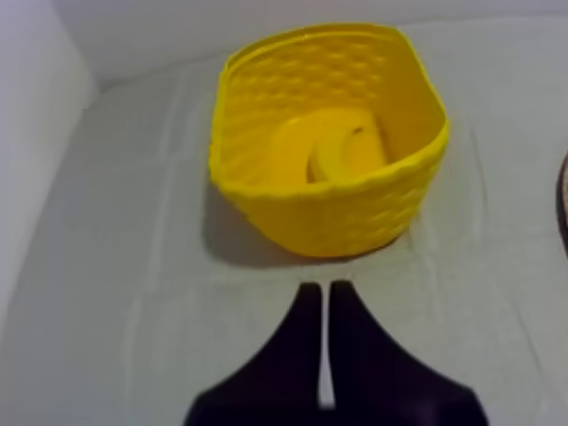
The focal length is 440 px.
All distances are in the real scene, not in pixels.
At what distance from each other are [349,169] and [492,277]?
183 millimetres

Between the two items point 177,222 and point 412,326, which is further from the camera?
point 177,222

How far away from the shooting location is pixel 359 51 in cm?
45.1

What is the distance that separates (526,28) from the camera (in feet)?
1.867

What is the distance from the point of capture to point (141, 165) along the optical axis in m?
0.549

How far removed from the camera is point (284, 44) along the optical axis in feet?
1.475

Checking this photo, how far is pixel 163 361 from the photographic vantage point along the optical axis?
37.5 cm

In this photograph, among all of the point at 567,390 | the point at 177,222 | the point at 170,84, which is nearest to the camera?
the point at 567,390

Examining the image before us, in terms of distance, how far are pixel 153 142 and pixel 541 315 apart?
0.506 metres

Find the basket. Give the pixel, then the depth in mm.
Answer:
(324, 215), 330 mm

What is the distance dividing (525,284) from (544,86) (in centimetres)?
30.0

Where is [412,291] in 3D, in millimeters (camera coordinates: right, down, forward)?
(110, 68, 365)

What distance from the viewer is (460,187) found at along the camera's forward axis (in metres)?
0.422

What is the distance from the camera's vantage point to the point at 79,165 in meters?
0.585

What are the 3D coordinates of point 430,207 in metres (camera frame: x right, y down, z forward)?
(0.143, -0.005, 0.415)

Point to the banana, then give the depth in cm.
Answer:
(347,153), 46.7 cm

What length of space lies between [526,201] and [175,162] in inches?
16.11

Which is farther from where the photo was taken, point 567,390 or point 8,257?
point 8,257

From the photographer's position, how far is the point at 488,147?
445mm
